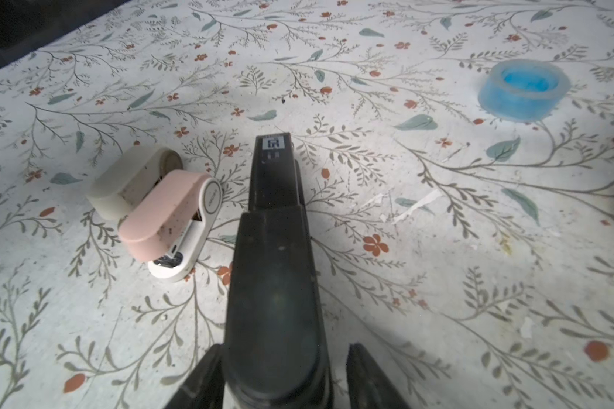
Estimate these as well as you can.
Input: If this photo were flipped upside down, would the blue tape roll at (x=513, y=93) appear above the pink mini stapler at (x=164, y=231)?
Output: no
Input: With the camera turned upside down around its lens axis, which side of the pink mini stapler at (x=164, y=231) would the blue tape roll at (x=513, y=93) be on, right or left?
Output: left
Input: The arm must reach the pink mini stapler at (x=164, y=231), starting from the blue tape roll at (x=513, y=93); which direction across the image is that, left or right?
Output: left
